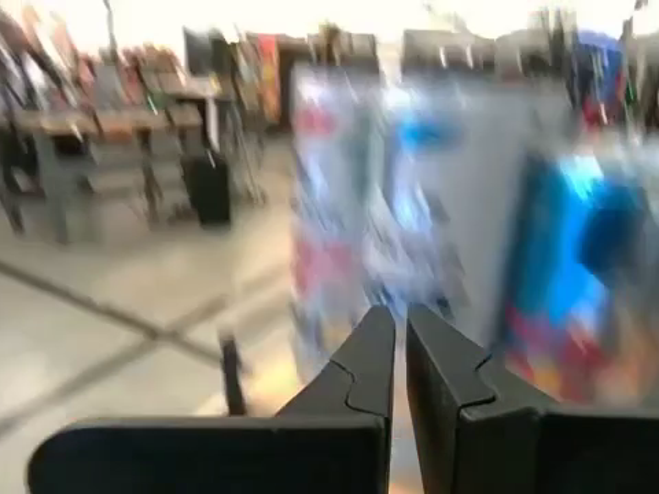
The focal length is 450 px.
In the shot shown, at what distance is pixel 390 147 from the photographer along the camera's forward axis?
170mm

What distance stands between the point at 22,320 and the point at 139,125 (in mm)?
1696

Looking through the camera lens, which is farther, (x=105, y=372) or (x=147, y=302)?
(x=147, y=302)

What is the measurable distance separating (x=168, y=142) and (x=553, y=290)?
4.30m

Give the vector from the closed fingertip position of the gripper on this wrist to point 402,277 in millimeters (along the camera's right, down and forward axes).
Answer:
(12, -8, 58)

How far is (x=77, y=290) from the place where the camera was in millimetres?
2566

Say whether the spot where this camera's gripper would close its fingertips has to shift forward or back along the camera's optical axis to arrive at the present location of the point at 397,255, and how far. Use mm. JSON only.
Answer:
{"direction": "forward", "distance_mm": 61}

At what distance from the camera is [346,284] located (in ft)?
0.66

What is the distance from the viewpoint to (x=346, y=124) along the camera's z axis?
0.577ft

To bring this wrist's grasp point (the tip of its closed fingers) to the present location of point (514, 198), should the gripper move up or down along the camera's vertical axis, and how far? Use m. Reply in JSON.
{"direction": "up", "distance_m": 0.037}

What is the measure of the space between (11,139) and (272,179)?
7.970ft

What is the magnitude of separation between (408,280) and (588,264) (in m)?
0.06

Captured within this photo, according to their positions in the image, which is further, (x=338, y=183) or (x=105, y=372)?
(x=105, y=372)

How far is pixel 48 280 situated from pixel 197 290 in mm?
877

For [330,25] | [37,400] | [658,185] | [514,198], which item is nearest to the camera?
[658,185]

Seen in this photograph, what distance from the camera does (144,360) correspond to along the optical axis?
1968 millimetres

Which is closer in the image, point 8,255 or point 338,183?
point 338,183

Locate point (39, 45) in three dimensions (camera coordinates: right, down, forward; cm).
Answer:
(-216.4, -150.3, 342.7)

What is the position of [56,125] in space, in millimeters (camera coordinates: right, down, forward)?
(-1658, -741, 2790)

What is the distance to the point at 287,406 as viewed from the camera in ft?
0.20

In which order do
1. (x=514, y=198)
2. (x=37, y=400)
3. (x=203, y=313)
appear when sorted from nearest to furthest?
1. (x=514, y=198)
2. (x=37, y=400)
3. (x=203, y=313)

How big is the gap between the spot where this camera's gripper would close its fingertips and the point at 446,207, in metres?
0.06

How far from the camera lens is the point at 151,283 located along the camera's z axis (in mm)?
2667

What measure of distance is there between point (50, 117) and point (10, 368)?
1735 millimetres

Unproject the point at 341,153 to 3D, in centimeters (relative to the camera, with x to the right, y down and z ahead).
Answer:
(0.5, -3.8, 18.0)

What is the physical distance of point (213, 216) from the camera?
3642 mm

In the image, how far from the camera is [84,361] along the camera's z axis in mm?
1941
